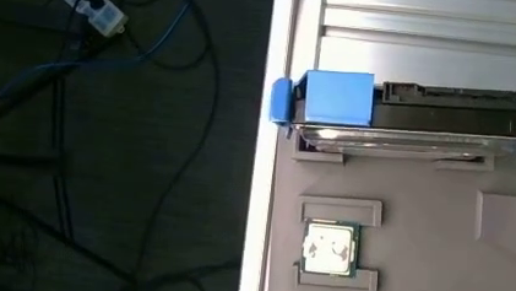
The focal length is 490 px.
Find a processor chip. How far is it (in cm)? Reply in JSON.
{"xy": [331, 241], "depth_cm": 32.4}
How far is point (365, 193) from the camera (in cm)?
33.4
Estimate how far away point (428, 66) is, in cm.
34.4
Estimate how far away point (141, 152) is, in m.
1.163
